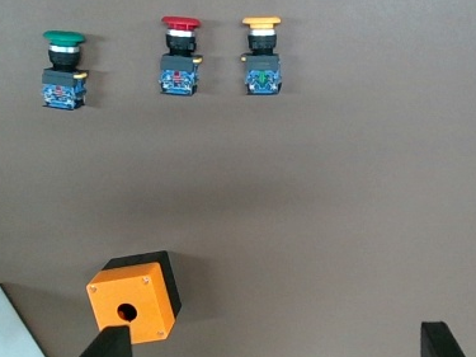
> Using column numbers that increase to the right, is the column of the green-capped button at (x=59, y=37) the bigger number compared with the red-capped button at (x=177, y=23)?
No
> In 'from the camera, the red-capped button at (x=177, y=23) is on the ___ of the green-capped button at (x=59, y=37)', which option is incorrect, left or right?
Left
